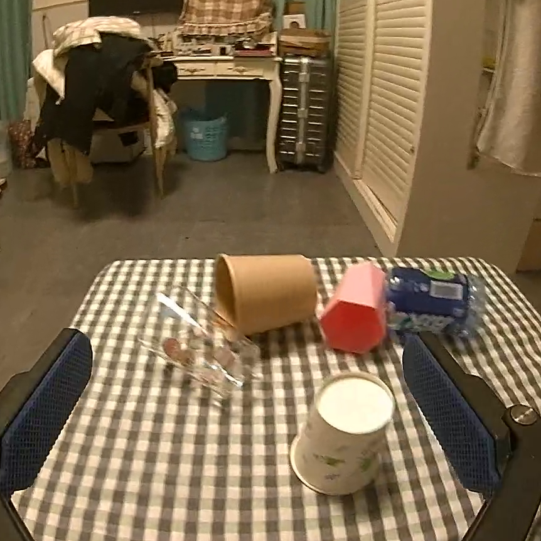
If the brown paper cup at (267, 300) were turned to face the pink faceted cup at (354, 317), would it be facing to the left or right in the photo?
Right
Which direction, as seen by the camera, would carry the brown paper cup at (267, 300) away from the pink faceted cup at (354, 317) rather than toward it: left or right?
Left
